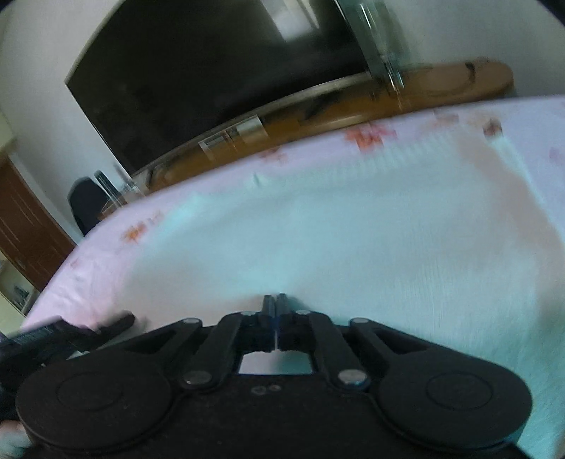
Range to the surface at (227,279)? A rough figure will do. Write numbers in words.
twenty centimetres
Of the surface at (363,248) and the surface at (155,183), which one is farther from the camera?
the surface at (155,183)
Would you say the surface at (106,124) or the surface at (105,317) is farther from the camera?
the surface at (106,124)
how far away is the surface at (483,104) from the camera in this shot
A rough figure will do. Write numbers in words.
twenty-two centimetres
